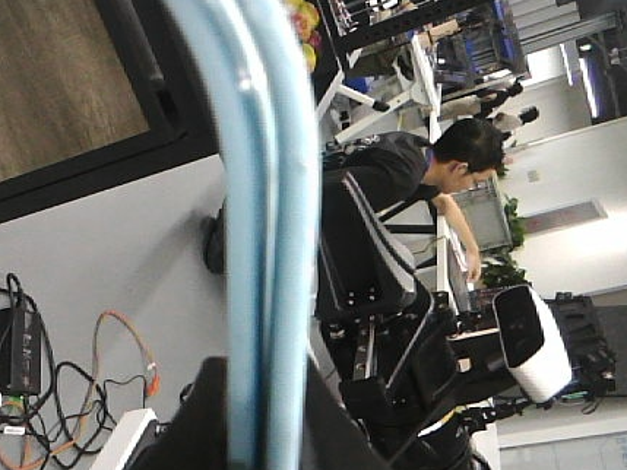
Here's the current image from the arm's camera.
The pale blue handles near column 257, row 199 lies at a distance from pixel column 513, row 388 of about 37.1 cm.
The 3D distance between pixel column 91, row 43 and pixel column 237, row 457 comes to 116.0 cm.
The z-distance from the camera to the pale blue handles near column 257, row 199 is 8.2 cm.
Pixel column 405, row 435 and pixel column 141, row 333 sit about 172.6 cm from each other.
Between pixel column 405, row 435 and pixel column 199, row 397, the one closer to the camera is pixel column 199, row 397.
The depth of pixel column 513, row 388 is 42.2 cm.
